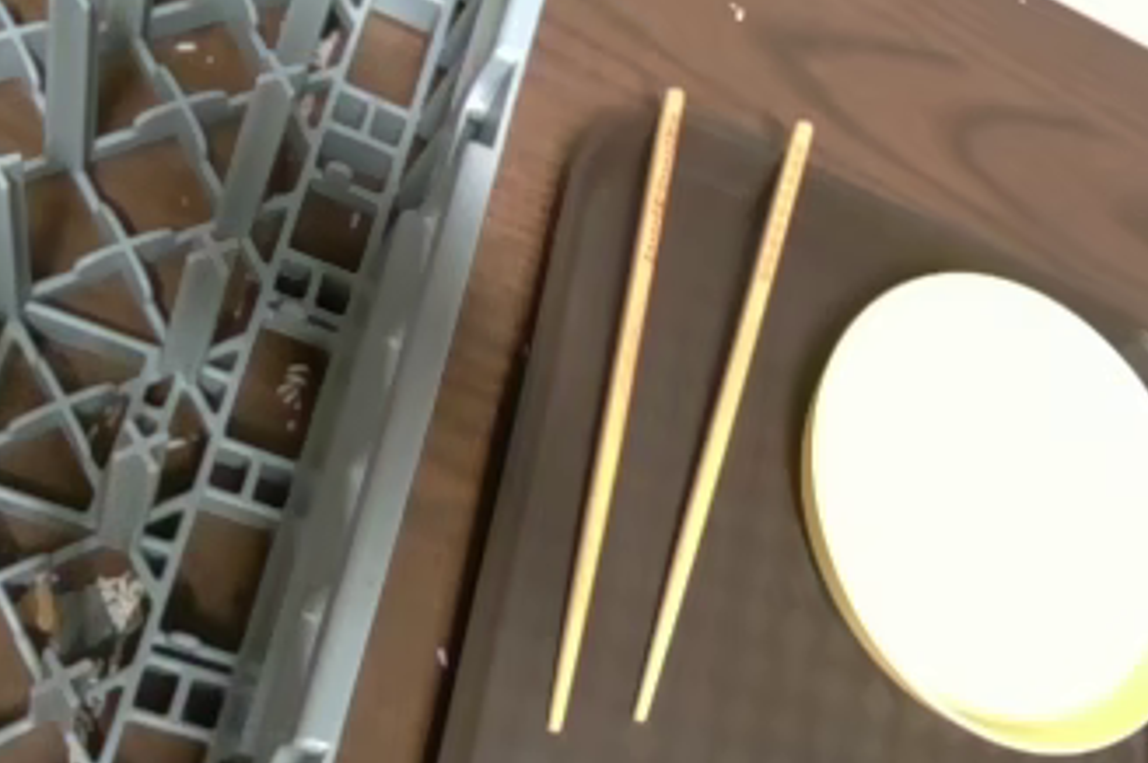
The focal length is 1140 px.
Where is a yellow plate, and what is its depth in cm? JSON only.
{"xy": [1006, 526], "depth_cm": 44.0}
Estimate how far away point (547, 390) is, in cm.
39.0
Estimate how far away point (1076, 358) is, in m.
0.46
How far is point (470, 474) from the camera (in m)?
0.38
